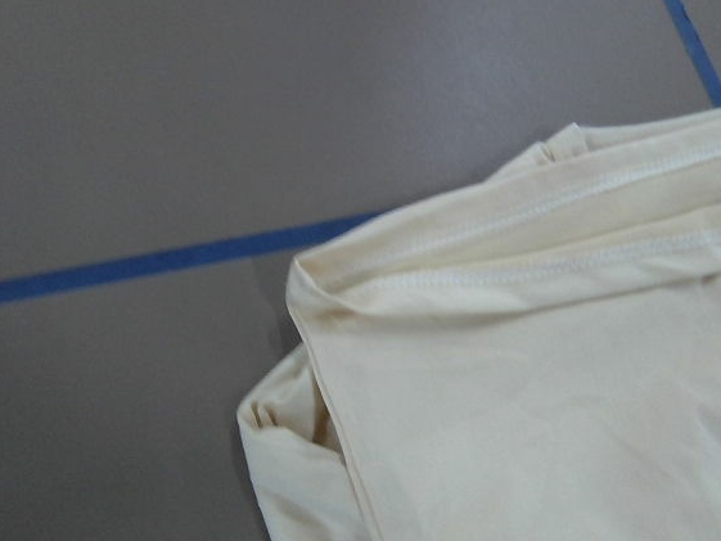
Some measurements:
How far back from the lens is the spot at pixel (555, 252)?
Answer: 25.2 cm.
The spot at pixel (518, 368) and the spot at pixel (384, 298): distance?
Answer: 6.2 cm.
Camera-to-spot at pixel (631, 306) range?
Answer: 25.4 cm.
